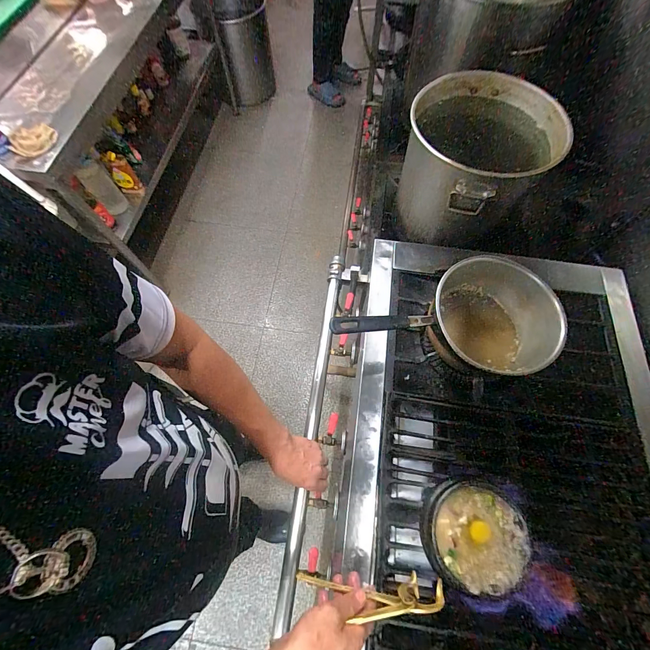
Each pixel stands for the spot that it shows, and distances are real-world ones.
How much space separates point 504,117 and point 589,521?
120.5 centimetres

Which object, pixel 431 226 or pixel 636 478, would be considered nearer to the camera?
pixel 636 478

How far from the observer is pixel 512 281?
0.660 m

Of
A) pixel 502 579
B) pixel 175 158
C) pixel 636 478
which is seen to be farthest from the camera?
pixel 175 158

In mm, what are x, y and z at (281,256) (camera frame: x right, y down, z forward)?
(-231, -362, 1656)

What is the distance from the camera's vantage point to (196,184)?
1.830m

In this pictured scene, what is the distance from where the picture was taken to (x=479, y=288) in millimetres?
688

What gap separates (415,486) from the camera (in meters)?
0.576

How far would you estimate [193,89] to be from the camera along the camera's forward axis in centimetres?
194.1

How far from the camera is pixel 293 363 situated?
1438 millimetres

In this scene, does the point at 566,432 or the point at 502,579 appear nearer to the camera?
the point at 502,579

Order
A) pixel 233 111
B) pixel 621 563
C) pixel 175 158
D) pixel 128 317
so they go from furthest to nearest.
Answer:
pixel 233 111
pixel 175 158
pixel 621 563
pixel 128 317

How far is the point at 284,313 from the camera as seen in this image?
154.4 cm

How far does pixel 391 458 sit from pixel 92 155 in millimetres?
1429

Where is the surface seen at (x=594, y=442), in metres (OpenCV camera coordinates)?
(0.515, 0.225, 0.598)

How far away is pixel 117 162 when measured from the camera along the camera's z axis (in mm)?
1210

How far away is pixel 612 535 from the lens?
529 millimetres

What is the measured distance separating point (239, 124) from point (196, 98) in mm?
297

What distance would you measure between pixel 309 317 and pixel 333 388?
0.371 m

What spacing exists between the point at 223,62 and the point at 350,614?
98.10 inches

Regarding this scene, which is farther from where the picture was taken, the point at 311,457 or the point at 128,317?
the point at 311,457

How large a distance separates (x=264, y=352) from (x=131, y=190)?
34.37 inches

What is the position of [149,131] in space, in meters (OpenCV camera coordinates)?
(-0.846, -0.936, 1.510)
